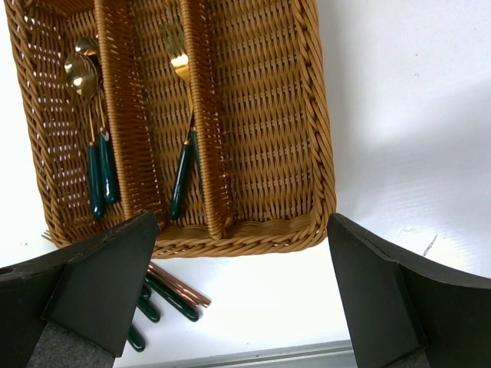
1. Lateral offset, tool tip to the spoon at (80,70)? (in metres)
left: 0.177 metres
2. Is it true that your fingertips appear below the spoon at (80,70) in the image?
yes
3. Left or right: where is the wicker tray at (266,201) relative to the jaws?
right
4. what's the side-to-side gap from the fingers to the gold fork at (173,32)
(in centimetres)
left: 7.6 centimetres
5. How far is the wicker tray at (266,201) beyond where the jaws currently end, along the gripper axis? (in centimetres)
roughly 9.7 centimetres
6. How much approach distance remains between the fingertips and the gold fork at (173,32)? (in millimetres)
roughly 228 millimetres
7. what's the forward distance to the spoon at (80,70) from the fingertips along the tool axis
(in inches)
roughly 8.3 inches
